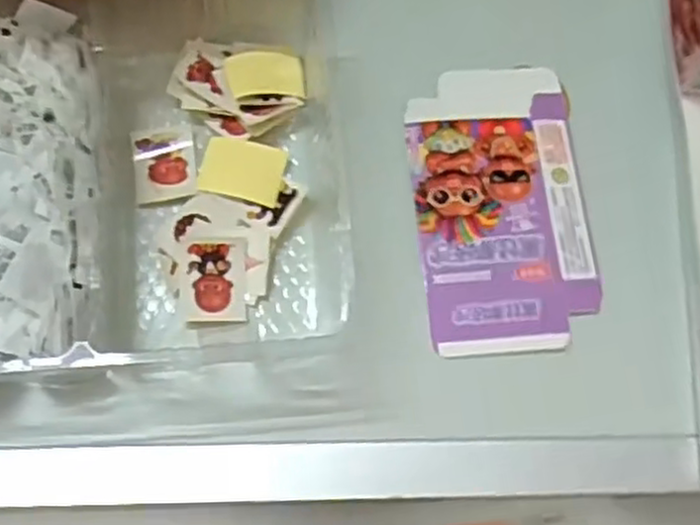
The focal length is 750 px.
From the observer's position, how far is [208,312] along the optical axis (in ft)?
1.124

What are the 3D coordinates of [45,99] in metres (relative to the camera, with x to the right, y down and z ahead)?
(-0.140, -0.075, 0.341)

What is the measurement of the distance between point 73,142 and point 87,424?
0.126m

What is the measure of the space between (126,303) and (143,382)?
3.7 cm

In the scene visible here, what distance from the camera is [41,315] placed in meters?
0.313

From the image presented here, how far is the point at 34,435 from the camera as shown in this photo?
331 millimetres

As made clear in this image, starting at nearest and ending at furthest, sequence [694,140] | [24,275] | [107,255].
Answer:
[24,275] < [107,255] < [694,140]

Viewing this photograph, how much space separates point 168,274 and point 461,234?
0.460ft

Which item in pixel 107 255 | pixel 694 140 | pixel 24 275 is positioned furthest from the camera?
pixel 694 140

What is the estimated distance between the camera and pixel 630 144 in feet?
1.276

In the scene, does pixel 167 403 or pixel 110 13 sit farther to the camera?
pixel 110 13

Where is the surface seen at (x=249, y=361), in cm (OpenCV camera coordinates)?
(-4.6, 4.5, 34.0)

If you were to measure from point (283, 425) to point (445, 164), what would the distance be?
149mm

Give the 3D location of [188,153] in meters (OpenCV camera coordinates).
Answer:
(-0.080, -0.054, 0.372)

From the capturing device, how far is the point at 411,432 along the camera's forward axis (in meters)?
0.339

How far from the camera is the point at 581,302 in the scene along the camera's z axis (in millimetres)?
362

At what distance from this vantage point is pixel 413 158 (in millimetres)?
376

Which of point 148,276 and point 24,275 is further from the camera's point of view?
point 148,276

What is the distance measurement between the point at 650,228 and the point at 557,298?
6.5 centimetres

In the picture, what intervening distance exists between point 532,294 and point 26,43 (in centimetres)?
26.6

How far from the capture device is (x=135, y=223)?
36.0 centimetres

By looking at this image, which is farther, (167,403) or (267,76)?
(267,76)

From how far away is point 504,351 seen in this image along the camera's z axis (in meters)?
0.350
